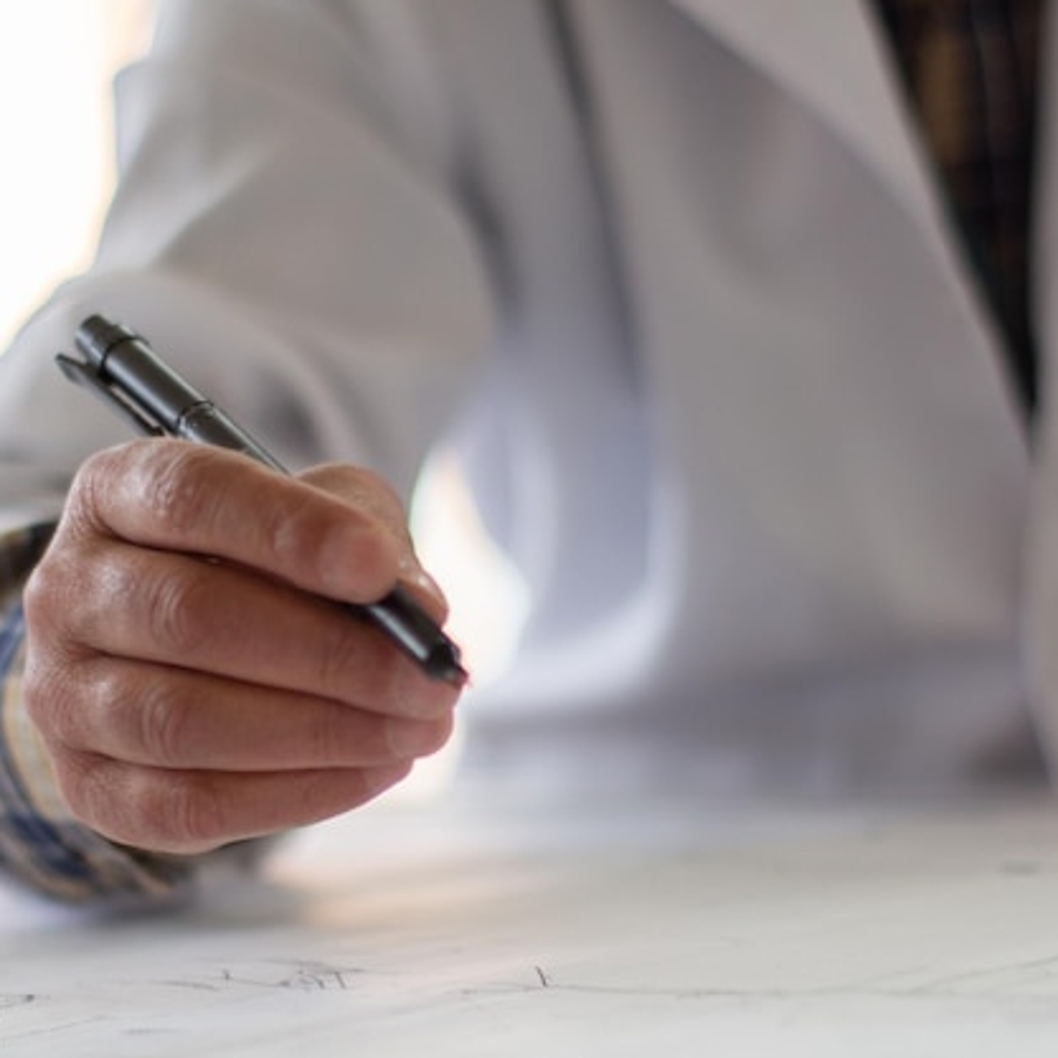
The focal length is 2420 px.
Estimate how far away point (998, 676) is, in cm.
76.6
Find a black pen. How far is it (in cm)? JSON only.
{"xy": [209, 422], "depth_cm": 52.7}
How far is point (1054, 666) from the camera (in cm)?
71.8
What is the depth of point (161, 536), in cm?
48.4
